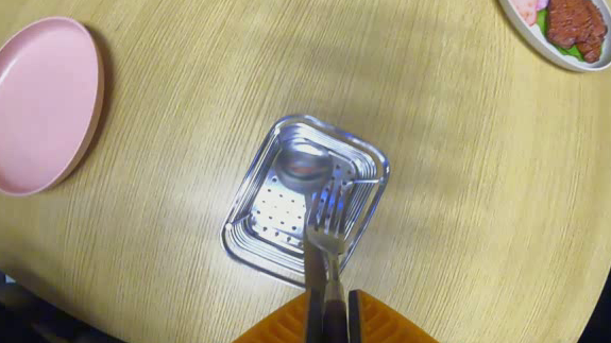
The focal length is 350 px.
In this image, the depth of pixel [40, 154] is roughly 286mm.
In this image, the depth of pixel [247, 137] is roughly 295mm.
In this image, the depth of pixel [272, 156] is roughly 280mm.
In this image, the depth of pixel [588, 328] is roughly 272mm.
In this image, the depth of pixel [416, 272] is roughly 281mm.
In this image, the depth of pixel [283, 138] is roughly 277mm.
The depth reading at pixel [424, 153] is 291mm.
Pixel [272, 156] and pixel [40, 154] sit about 251mm from each other.
